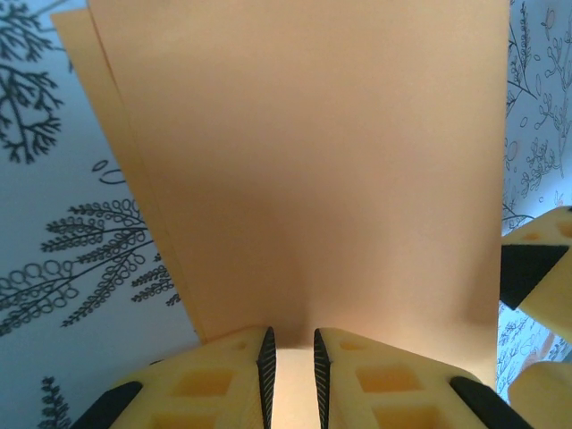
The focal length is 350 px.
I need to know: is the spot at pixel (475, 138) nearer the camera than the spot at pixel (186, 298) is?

nope

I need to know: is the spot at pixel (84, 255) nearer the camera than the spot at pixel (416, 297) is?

yep

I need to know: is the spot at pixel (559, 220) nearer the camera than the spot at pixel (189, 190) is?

nope

